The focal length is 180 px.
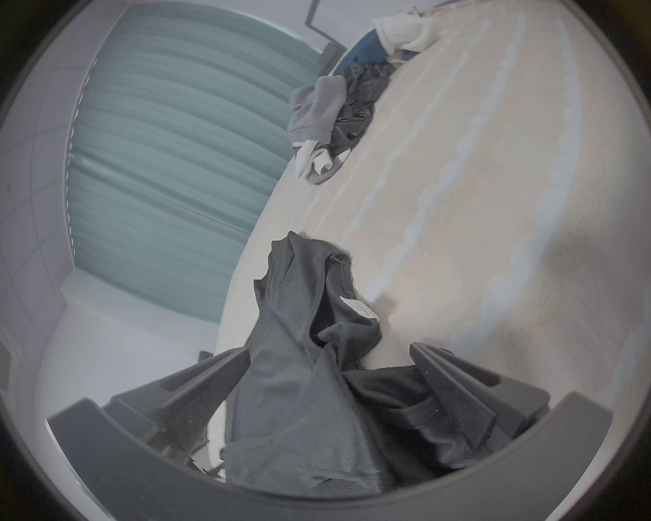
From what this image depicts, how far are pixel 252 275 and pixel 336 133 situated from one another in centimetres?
52.2

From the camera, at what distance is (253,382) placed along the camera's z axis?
262 millimetres

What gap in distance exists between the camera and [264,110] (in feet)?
3.641

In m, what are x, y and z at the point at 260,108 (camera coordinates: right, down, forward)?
(-0.525, -1.233, 1.091)

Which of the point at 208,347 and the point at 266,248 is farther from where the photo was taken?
the point at 208,347

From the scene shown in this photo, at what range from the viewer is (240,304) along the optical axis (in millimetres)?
642

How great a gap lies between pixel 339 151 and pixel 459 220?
257 millimetres

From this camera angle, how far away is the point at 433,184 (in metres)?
0.120

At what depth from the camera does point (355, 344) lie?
11.6 centimetres

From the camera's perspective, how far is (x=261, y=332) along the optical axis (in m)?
0.301

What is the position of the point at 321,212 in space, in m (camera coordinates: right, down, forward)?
(-0.006, -0.080, 0.284)

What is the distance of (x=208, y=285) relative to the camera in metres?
1.876

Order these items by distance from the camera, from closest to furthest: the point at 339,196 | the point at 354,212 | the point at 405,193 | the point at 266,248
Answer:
1. the point at 405,193
2. the point at 354,212
3. the point at 339,196
4. the point at 266,248

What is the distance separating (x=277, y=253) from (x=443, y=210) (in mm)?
329

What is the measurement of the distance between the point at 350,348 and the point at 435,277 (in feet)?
0.243

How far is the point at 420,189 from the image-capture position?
5.11 inches

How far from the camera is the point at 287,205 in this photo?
20.18 inches

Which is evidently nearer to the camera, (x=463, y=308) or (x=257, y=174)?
(x=463, y=308)

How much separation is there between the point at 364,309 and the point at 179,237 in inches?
80.07

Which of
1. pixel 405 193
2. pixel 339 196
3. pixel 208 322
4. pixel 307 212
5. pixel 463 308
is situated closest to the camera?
pixel 463 308

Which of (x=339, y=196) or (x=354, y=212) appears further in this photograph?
(x=339, y=196)

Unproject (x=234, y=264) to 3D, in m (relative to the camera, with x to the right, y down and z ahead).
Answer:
(-0.998, 0.036, 1.814)

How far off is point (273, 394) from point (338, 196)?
0.292m
